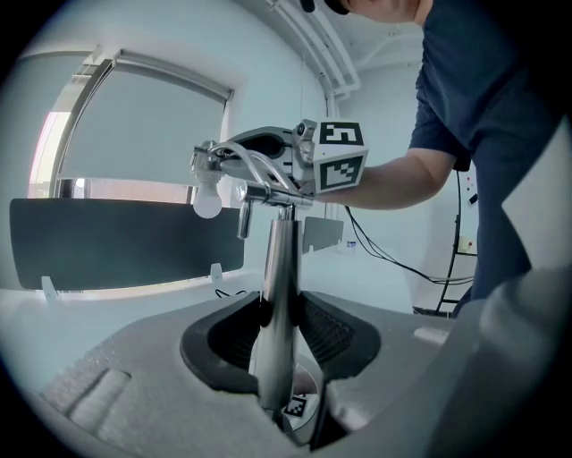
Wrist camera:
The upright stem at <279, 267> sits 0.10 m from the camera.
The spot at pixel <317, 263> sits 0.78 m from the camera.
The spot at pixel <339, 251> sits 1.06 m from the camera.
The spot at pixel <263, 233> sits 0.73 m from the camera.
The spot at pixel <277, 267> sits 0.10 m from the camera.
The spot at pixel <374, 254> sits 1.08 m from the camera.
